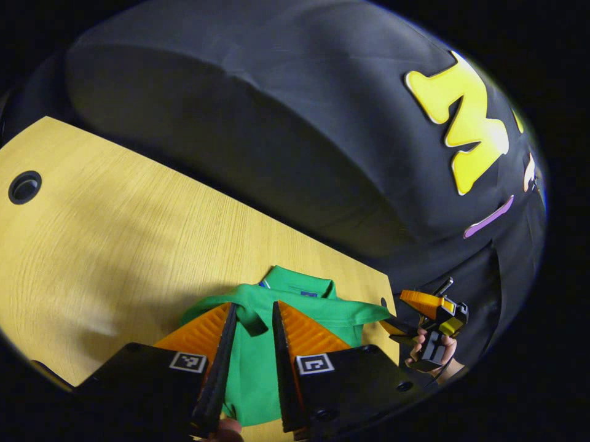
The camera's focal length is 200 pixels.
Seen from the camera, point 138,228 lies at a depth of 6 inches.
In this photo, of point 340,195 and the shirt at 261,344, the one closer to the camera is the shirt at 261,344.
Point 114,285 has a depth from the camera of 4 inches.
